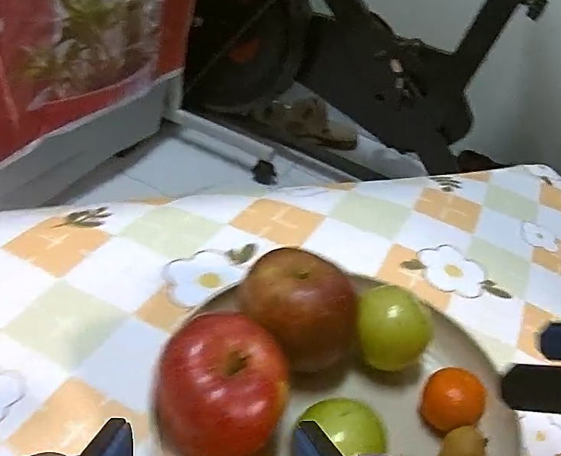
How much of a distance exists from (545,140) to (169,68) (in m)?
0.939

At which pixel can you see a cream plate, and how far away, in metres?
(476, 352), 0.316 metres

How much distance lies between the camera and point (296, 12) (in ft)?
3.918

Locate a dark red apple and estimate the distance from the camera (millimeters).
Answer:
(297, 306), 276 millimeters

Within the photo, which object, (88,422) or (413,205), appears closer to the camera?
(88,422)

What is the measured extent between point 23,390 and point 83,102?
0.862m

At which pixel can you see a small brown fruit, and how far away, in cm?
[461, 451], 26.1 cm

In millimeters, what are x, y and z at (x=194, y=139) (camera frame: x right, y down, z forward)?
(-210, -222, 1402)

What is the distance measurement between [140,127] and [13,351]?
105.3 cm

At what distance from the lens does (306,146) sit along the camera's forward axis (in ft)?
4.653

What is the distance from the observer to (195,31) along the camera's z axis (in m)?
1.306

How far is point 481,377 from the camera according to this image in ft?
1.012

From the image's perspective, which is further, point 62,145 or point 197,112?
point 197,112

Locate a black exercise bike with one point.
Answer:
[424,88]

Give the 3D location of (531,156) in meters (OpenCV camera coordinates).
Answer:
(0.660, -0.200, 1.388)

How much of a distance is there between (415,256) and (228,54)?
1.020 meters

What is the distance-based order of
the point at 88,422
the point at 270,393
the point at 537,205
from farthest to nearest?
the point at 537,205, the point at 88,422, the point at 270,393

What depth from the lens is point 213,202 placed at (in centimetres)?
43.3

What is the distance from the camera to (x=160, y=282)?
0.351 metres

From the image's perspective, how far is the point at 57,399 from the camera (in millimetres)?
271

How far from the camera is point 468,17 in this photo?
127.8 cm
